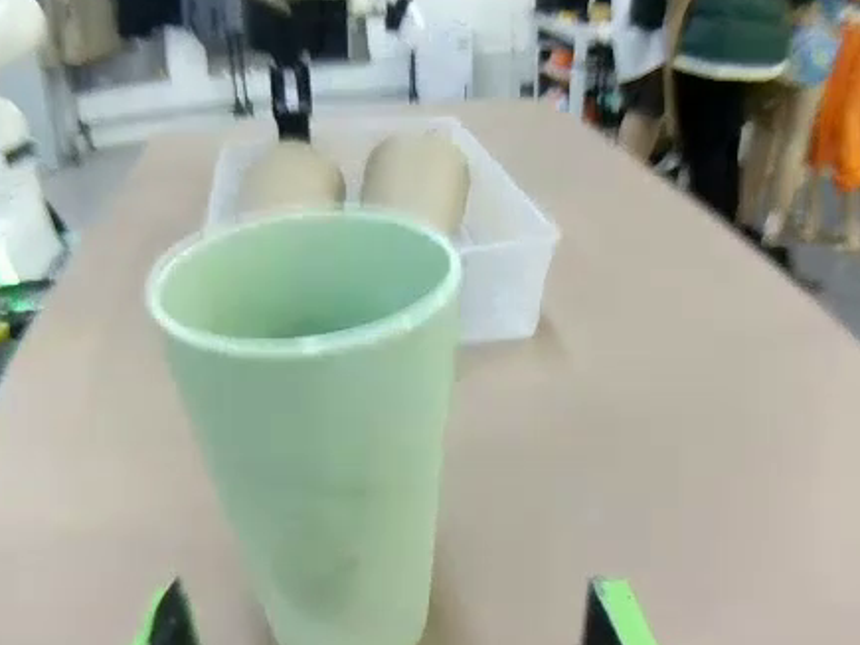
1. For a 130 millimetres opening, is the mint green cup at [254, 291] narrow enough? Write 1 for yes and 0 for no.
1
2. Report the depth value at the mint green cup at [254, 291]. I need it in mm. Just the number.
226
